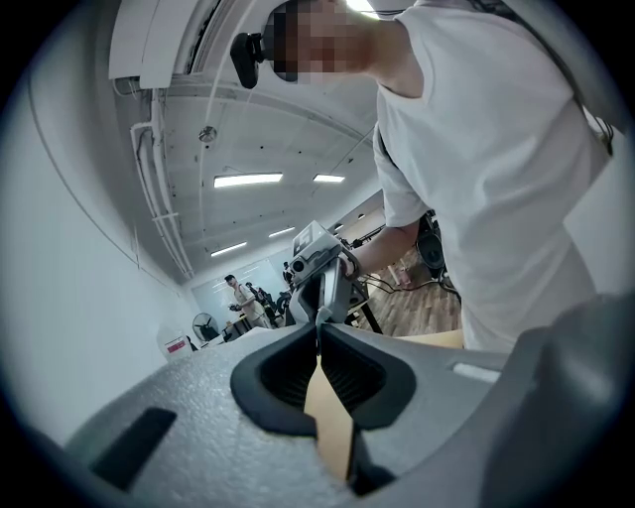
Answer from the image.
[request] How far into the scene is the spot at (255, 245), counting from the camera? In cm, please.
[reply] ~536.8 centimetres
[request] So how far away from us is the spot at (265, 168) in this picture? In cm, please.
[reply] ~316.5 centimetres
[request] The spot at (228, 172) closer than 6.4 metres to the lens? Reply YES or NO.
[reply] YES
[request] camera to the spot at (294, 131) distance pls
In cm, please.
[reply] ~252.5 centimetres
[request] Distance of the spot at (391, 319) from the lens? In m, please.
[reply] ~1.848 metres
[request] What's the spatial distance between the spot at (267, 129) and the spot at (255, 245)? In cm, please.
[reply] ~401.2 centimetres
